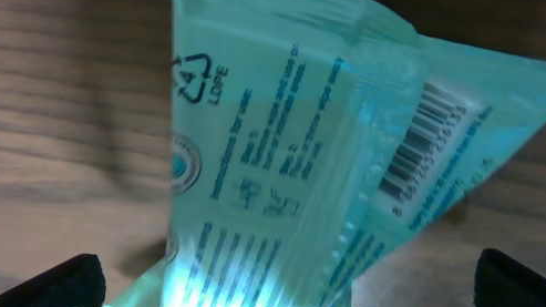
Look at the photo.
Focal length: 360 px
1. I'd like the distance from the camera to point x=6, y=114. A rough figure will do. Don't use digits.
eleven centimetres
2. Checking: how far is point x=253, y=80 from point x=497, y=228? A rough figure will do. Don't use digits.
nine centimetres
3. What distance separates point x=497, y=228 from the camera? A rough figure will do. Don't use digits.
eleven centimetres
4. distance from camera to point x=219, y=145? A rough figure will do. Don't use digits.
seven centimetres
